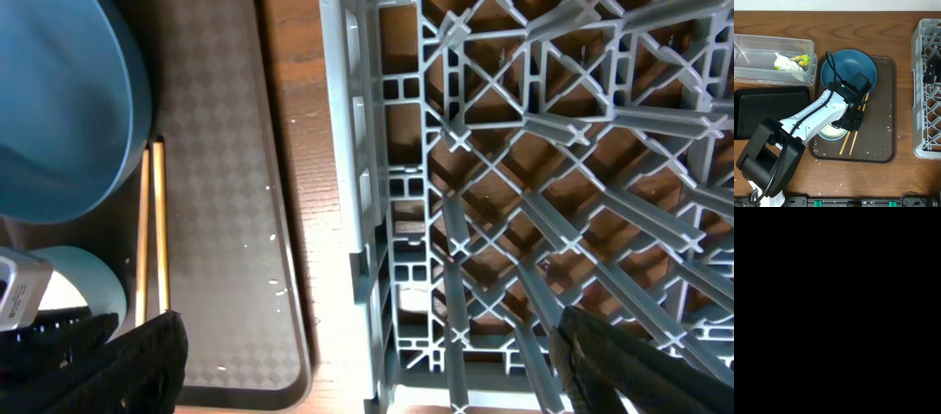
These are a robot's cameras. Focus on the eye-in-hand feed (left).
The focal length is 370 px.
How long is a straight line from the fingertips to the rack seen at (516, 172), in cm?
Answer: 20.7
